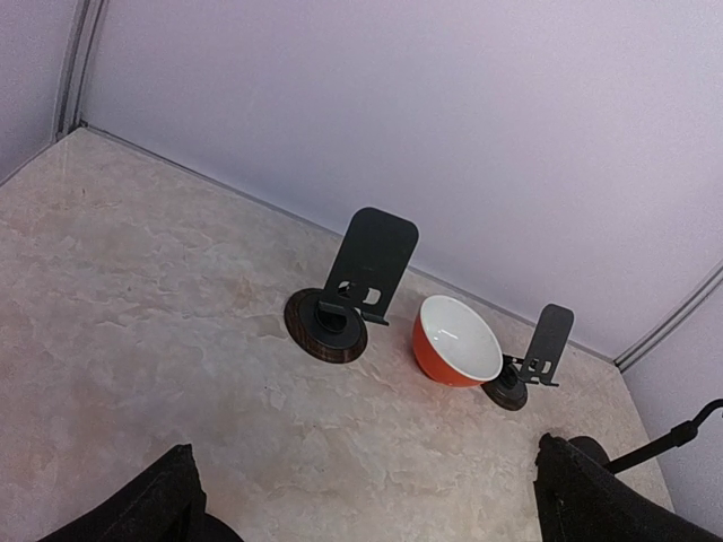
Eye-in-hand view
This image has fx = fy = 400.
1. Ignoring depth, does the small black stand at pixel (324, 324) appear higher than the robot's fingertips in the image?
Yes.
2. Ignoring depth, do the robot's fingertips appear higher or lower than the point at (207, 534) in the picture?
In the picture, the robot's fingertips appear higher than the point at (207, 534).
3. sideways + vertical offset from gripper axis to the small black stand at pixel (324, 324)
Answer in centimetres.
The gripper should go 3.7 centimetres left and 13.0 centimetres down.
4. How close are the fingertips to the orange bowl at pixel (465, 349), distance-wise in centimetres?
Close to 38.5 centimetres.
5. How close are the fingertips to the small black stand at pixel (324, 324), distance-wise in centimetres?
Close to 29.6 centimetres.
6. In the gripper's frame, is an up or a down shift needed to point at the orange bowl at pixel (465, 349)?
To aim directly at the orange bowl at pixel (465, 349), the end effector must shift, in its own frame, down.
